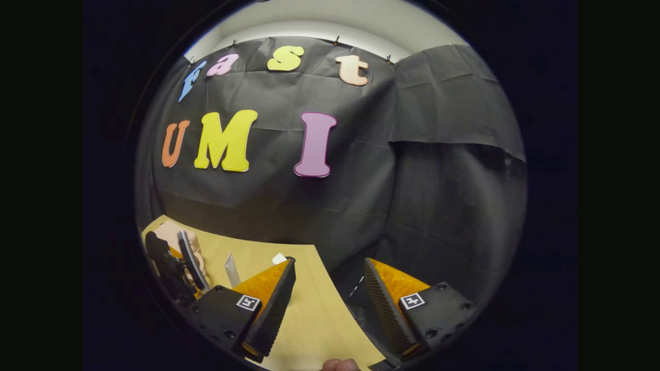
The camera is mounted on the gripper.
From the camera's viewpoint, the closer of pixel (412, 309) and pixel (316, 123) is pixel (412, 309).
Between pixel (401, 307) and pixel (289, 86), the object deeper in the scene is pixel (289, 86).
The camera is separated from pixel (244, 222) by 30.0 inches.
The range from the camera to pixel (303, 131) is 28.9 inches.
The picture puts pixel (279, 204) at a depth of 30.8 inches.
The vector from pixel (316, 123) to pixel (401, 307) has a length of 32.4 inches.
